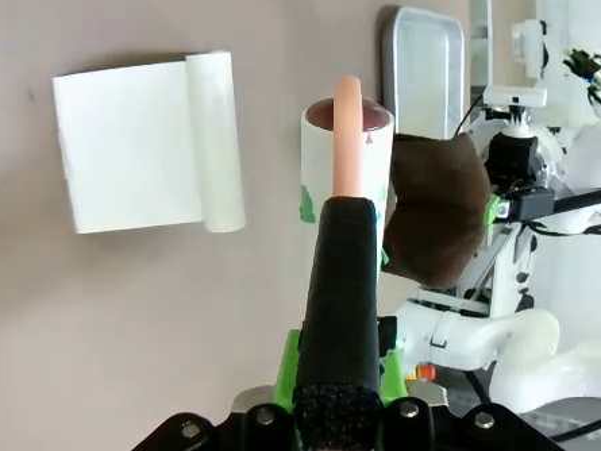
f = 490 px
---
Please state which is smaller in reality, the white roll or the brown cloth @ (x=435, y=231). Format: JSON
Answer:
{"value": "white roll"}
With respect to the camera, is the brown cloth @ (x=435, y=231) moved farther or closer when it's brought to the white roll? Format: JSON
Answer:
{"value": "closer"}
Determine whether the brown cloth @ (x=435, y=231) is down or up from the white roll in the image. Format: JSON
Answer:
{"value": "down"}
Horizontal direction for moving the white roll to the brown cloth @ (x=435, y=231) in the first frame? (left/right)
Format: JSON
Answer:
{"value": "right"}
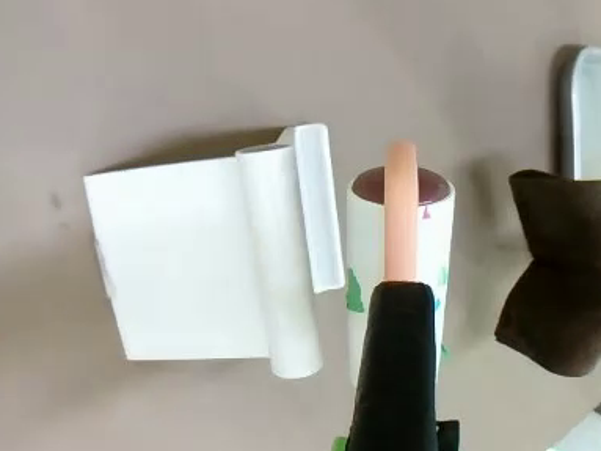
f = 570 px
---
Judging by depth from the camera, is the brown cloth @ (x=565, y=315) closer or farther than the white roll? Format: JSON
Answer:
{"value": "farther"}
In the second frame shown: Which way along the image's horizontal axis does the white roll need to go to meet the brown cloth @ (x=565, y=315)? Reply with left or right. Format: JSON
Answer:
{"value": "right"}
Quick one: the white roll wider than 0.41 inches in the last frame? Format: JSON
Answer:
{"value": true}
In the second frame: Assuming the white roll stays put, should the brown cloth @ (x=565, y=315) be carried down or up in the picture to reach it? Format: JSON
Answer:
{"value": "up"}
